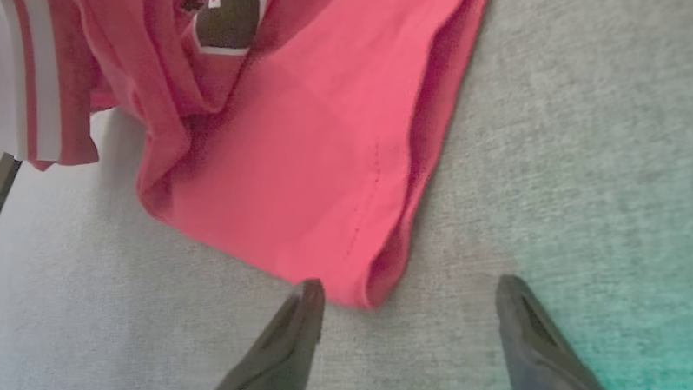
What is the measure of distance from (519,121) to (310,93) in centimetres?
7.9

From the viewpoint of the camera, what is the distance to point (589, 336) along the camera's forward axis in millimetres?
77

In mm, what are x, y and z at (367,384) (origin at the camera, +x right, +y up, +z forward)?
(5, -49, 107)

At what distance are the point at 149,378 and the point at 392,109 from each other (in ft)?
0.469

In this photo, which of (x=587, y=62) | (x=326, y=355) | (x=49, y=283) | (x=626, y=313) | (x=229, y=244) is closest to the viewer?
(x=626, y=313)

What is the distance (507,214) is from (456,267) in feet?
0.058

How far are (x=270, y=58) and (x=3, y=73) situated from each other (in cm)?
10.1

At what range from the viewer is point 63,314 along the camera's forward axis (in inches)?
9.65

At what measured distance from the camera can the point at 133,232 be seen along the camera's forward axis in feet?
0.719

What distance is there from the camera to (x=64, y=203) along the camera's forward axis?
303mm

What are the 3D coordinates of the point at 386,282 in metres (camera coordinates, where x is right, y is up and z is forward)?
(0.010, -0.023, 0.112)

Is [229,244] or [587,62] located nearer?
[587,62]

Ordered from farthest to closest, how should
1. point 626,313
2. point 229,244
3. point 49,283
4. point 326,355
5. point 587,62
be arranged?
1. point 49,283
2. point 229,244
3. point 326,355
4. point 587,62
5. point 626,313

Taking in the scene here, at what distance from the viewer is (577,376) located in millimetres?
68

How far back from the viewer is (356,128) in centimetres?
13.8

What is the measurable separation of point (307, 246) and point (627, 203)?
3.49 inches

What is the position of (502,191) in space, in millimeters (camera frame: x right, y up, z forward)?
(37, 1, 100)

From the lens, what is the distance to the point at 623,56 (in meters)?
0.093

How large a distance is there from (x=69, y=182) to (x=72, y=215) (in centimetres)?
3.8

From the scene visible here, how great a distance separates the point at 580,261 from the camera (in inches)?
3.27

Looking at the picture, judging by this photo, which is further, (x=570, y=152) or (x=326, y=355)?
(x=326, y=355)

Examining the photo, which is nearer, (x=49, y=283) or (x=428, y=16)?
(x=428, y=16)

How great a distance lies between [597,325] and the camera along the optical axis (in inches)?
3.04
